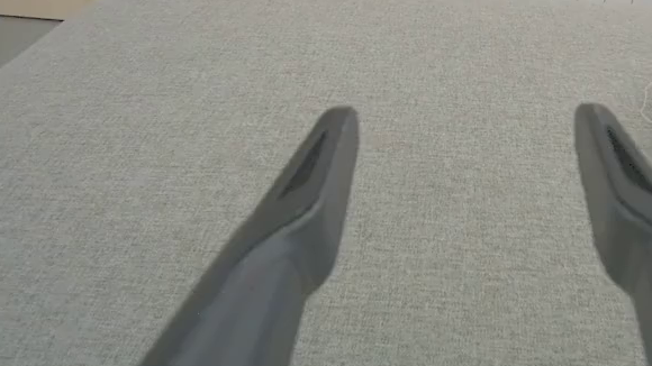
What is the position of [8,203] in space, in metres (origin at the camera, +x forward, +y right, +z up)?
(0.296, -0.148, -0.008)

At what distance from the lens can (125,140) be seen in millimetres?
319

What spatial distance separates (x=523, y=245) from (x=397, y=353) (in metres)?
0.071

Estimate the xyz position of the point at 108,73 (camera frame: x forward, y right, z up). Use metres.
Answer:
(0.375, -0.137, 0.072)

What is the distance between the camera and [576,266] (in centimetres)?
22.5

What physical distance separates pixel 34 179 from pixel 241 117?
4.05 inches

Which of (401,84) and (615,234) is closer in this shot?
(615,234)

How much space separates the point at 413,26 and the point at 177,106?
0.167m

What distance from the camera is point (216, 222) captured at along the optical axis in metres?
0.268

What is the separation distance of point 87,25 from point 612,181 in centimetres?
45.3

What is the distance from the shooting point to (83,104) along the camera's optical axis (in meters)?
0.353

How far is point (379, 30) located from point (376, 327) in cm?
22.8

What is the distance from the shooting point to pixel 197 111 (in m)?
0.330

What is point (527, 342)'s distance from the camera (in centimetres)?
20.8

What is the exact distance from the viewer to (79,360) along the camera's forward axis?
0.230 metres

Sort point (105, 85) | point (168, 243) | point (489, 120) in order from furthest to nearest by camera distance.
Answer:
1. point (105, 85)
2. point (489, 120)
3. point (168, 243)

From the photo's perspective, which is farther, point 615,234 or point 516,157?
point 516,157

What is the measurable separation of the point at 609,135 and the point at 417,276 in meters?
0.153

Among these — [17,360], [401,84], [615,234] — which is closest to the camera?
[615,234]

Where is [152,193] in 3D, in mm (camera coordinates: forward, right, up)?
(287, -81, -3)

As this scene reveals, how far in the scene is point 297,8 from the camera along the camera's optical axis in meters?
0.425

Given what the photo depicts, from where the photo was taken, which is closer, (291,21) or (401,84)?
(401,84)

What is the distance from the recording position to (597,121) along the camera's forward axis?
0.299 ft
